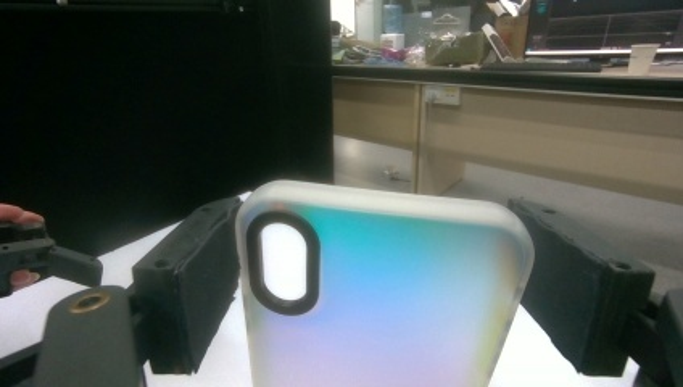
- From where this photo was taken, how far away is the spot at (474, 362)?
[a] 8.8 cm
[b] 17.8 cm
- a
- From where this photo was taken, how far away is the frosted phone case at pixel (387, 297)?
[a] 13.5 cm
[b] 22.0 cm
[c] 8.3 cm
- c
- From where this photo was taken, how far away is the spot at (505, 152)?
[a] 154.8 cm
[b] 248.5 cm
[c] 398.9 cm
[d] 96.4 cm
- a
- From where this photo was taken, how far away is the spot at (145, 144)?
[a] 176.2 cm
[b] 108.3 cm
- b
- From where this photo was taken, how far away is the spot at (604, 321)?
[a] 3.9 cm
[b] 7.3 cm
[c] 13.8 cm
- b
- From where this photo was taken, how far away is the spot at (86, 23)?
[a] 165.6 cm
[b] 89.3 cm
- b
